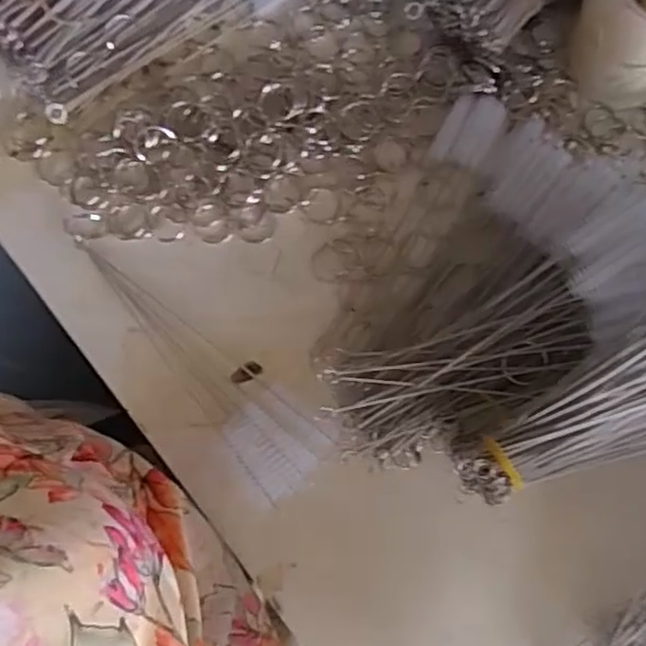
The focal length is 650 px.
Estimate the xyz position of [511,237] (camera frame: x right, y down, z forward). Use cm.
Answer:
(11.4, -5.1, 38.2)

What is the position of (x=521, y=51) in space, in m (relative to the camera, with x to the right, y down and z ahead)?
(0.134, -0.182, 0.432)

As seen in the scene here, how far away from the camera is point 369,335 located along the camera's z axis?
1.278ft

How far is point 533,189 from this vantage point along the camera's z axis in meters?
0.37

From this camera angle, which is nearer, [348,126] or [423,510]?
[423,510]

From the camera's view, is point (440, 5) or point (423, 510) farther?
point (440, 5)

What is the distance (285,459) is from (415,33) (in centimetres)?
29.6

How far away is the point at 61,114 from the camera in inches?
17.01

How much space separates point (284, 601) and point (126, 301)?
0.20 meters

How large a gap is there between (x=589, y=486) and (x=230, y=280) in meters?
0.24

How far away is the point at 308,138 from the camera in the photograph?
1.364 feet

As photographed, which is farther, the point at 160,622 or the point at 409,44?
the point at 409,44

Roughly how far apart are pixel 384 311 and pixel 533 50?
0.21 metres

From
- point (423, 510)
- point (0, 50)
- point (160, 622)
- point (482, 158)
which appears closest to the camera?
point (160, 622)

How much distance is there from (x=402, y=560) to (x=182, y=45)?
0.35 m

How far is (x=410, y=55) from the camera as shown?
43.6cm

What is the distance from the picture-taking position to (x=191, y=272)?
40.6cm

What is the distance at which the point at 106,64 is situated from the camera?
0.44 meters

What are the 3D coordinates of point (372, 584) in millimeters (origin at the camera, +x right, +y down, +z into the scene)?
(28, 148, 359)

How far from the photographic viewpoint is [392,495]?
1.202ft

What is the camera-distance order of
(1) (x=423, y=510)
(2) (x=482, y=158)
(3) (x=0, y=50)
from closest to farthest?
(1) (x=423, y=510) < (2) (x=482, y=158) < (3) (x=0, y=50)

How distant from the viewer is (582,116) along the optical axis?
0.42 m

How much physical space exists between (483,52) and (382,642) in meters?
0.36
